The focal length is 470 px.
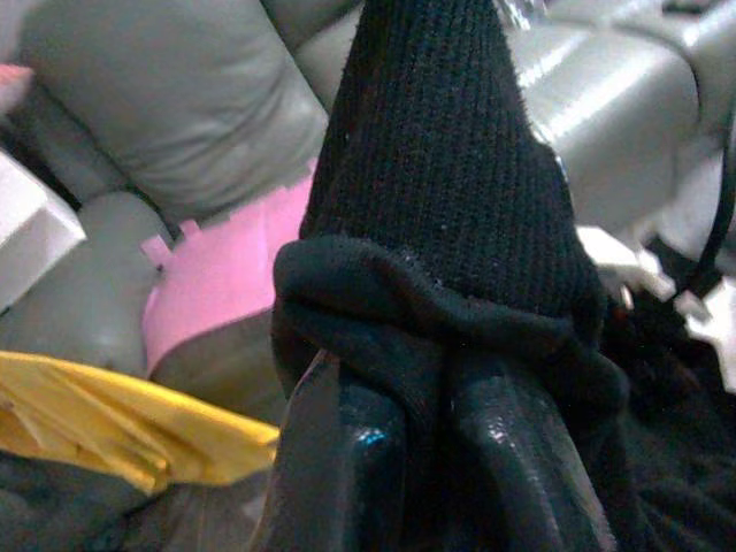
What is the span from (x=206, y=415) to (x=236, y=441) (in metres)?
0.090

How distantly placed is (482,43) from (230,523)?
3.703ft

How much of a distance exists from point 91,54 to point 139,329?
0.601m

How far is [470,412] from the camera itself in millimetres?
60

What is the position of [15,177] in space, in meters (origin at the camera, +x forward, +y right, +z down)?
(0.864, -0.676, -0.182)

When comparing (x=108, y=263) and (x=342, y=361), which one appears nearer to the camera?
(x=342, y=361)

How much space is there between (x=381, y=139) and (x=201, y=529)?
3.810 ft

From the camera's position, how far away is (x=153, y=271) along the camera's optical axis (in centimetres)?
100.2

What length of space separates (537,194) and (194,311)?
83.3cm

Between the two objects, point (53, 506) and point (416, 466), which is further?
point (53, 506)

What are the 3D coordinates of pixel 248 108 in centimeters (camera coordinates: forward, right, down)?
(108.9, -29.4, -39.2)

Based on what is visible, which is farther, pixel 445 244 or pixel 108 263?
pixel 108 263

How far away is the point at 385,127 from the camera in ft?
0.241

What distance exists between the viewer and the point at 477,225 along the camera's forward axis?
0.072m

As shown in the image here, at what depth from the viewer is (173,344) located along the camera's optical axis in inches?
30.99

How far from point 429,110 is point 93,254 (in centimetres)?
106.4

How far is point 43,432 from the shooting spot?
2.121 feet

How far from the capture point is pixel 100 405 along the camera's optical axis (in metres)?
0.643

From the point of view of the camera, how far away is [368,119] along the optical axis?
2.96 inches

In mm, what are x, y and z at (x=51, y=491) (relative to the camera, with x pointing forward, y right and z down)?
(887, -625, 422)

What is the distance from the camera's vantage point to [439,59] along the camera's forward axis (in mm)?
70
